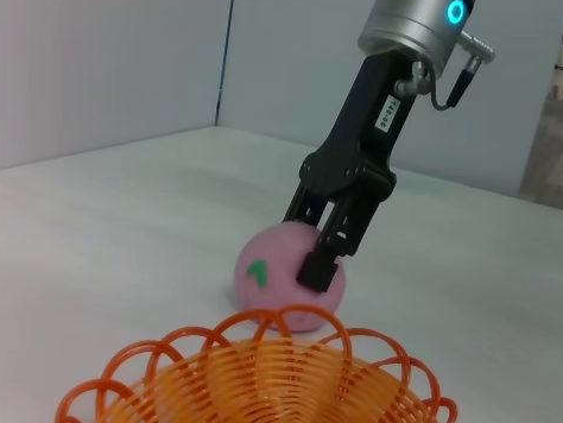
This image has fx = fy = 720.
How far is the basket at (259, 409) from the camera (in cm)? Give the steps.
Actual size ≈ 14.1 cm
Edge pixels: (68, 393), (440, 393)
Size in the image = 440 - 68 = 372 px
Distance from the camera = focal length * actual size / size in the image = 720 * 14.1 / 372 = 27.3 cm
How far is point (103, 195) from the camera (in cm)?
57.1
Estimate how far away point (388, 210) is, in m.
0.660
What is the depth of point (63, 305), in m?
0.388
